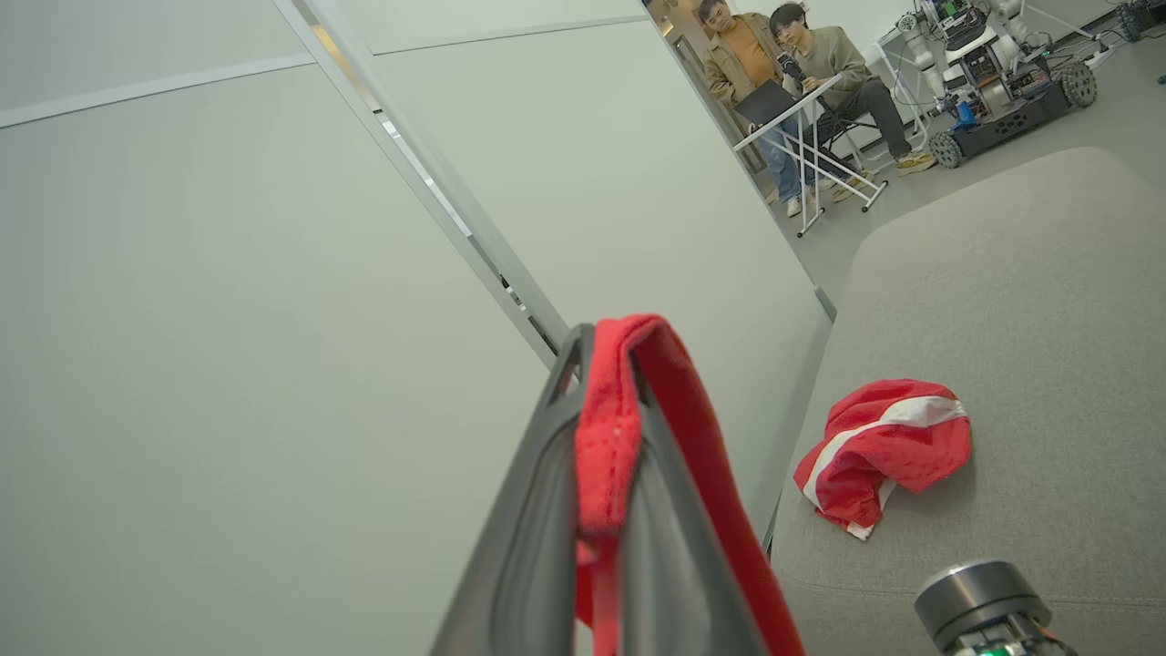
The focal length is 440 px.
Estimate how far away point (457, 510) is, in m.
0.569
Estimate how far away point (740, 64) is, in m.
3.032
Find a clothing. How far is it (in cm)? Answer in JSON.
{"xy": [832, 57], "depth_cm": 264.7}
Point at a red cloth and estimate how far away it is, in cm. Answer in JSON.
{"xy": [896, 440], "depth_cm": 44.3}
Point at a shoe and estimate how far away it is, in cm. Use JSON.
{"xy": [916, 160], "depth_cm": 249.0}
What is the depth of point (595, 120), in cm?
102.9
